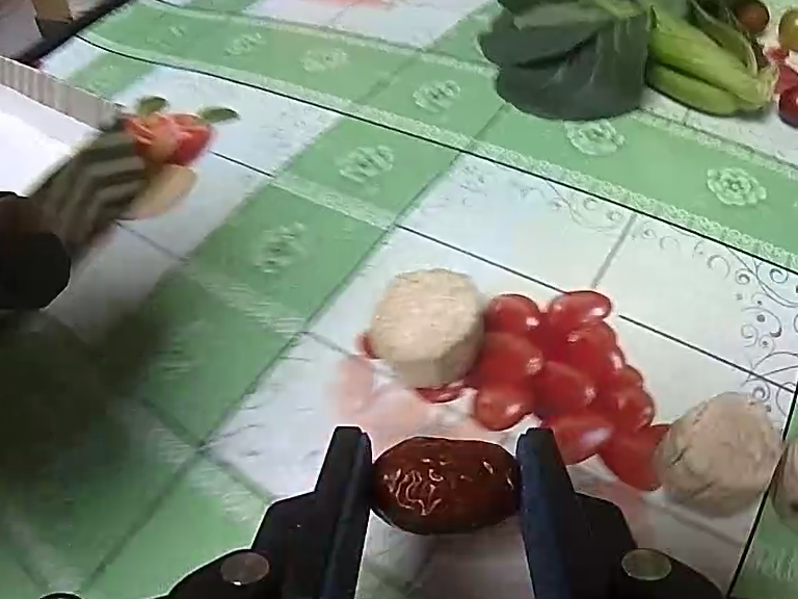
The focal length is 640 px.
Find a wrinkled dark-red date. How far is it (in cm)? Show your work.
Location: (446, 485)
Edge pixels: (445, 438), (445, 535)
Apparent span = 535 - 438 = 97 px
Real span: about 1.8 cm
Depth = focal length * real span / apparent span = 640 * 1.8 / 97 = 11.9 cm
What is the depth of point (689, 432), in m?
0.135
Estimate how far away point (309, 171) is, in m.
0.236
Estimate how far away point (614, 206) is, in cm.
21.2
